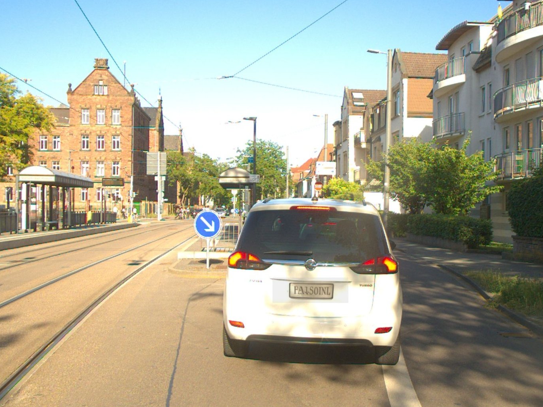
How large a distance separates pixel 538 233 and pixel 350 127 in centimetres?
5004

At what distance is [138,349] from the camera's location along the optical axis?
7133mm

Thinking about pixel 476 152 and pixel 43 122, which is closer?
pixel 476 152

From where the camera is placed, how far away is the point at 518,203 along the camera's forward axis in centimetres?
1862

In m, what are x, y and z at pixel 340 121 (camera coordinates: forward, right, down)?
(75.17, 8.07, -9.18)

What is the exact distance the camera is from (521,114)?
28.1 meters

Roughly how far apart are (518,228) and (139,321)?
44.7ft

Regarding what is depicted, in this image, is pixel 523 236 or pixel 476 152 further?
pixel 476 152

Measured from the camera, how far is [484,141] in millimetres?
33638

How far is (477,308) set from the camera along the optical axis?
10.7 m

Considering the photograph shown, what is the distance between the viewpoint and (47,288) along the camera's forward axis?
491 inches

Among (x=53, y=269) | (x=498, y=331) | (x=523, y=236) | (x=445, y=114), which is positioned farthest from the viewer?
(x=445, y=114)

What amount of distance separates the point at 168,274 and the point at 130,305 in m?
4.76

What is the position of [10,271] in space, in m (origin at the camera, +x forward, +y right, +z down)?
(15.56, -6.28, 1.56)

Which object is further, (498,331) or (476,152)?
(476,152)

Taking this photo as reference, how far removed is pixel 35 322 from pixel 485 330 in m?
6.10

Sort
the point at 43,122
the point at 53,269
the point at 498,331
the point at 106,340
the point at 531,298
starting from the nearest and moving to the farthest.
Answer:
the point at 106,340, the point at 498,331, the point at 531,298, the point at 53,269, the point at 43,122

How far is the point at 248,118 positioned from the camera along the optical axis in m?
25.3

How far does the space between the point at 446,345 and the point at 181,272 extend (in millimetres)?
8215

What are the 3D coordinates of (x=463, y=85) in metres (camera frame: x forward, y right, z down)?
(35.57, 10.69, -6.27)

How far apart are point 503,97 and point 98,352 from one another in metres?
25.1

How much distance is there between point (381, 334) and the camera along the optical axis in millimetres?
5858

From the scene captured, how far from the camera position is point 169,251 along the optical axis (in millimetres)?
22732
